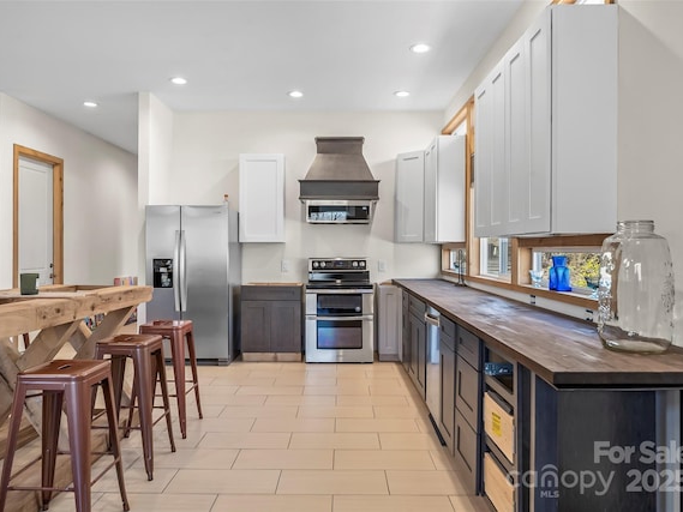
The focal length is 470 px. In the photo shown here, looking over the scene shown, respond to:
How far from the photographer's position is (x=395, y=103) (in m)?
5.46

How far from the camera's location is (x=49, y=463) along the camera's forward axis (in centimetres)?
222

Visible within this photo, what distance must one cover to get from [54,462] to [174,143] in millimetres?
4301

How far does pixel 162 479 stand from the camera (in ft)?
8.56

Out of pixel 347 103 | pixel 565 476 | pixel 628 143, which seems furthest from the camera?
pixel 347 103

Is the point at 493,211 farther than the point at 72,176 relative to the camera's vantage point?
No

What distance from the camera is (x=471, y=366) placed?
240cm

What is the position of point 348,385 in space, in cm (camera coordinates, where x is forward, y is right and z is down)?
(443, 7, 123)

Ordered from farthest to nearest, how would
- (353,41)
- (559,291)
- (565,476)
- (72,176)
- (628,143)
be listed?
(72,176) → (353,41) → (559,291) → (628,143) → (565,476)

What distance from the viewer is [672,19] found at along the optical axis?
183 centimetres

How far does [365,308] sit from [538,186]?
3.16 m

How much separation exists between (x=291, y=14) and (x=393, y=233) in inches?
119

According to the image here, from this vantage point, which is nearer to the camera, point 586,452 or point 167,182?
point 586,452

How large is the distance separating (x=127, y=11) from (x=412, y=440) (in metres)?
3.63

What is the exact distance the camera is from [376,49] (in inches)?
157

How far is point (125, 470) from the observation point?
8.88 ft

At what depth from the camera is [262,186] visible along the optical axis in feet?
17.9

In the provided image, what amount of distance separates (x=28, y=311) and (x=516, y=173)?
2543 millimetres

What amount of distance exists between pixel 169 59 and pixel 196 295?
7.79 ft

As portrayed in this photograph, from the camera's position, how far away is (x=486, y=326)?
2.30 metres

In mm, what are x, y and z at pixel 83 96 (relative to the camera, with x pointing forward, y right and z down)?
(5166, -2890, -1787)

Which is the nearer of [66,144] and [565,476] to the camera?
[565,476]

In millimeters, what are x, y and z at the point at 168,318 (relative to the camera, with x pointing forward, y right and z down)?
(5016, -1874, 676)
